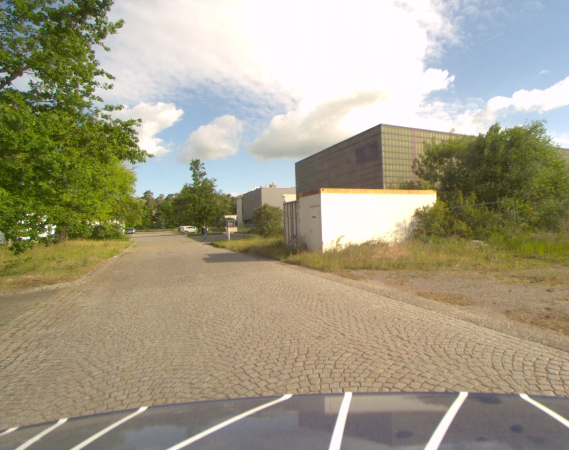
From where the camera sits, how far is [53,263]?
16328 millimetres

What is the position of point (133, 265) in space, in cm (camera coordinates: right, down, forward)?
(-660, 185, 1729)

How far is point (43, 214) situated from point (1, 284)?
8.20 ft

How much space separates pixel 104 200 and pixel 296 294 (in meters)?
26.2

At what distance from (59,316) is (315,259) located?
7125mm

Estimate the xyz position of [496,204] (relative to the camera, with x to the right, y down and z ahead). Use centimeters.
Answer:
(1127, -106, 1625)

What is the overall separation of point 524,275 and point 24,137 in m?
13.4

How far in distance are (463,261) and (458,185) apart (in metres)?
11.7

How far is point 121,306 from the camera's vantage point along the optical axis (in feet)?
27.6

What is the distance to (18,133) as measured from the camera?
913 centimetres

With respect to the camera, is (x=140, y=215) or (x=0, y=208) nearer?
(x=0, y=208)

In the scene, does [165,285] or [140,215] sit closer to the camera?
[165,285]

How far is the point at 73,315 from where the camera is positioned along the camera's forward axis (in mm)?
7956

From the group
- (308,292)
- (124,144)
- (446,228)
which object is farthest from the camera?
(446,228)

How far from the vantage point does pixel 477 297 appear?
244 inches

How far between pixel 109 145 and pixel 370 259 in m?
10.4

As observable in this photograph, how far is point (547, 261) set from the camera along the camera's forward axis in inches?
368

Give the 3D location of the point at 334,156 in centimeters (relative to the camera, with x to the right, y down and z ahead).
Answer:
(632, -812, 4031)

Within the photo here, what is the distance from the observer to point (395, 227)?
14594 millimetres

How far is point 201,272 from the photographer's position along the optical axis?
13102 millimetres

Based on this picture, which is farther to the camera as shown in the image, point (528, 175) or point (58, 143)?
point (528, 175)

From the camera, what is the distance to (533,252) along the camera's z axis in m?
10.6

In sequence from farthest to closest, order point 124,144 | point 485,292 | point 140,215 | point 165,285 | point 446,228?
point 140,215 > point 446,228 > point 124,144 > point 165,285 > point 485,292
